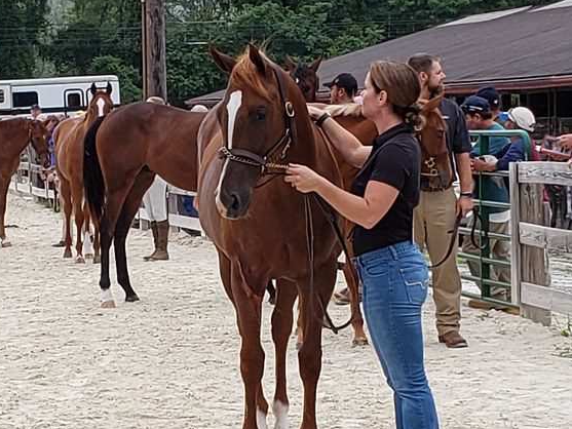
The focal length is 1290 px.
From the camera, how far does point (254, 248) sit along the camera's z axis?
559 centimetres

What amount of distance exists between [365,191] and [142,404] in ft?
8.67

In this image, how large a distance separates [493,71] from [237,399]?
51.0ft

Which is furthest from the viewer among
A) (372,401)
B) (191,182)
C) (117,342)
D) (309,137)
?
(191,182)

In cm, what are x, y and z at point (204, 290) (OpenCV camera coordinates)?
(-74, 70, 1178)

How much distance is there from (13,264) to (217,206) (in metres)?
9.42

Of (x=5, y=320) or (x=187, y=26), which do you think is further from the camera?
(x=187, y=26)

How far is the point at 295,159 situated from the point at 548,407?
2337 millimetres

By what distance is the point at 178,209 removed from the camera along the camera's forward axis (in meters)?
16.9

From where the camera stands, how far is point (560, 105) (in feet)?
73.7

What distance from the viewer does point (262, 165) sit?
16.8 ft

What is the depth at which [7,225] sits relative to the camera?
64.1ft

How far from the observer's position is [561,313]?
924 centimetres

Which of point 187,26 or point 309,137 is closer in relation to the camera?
point 309,137

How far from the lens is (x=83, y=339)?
930 cm

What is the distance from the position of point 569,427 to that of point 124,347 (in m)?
3.58

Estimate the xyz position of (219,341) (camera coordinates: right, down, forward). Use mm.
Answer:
(-475, 903, 9131)

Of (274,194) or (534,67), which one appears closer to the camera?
(274,194)

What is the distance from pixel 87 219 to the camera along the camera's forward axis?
14.2 metres

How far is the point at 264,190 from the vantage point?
556 cm

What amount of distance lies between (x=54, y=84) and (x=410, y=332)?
3958 cm

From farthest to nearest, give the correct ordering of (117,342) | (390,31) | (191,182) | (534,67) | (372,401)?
(390,31), (534,67), (191,182), (117,342), (372,401)

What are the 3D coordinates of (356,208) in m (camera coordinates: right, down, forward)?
(0.27, -0.02, 4.91)
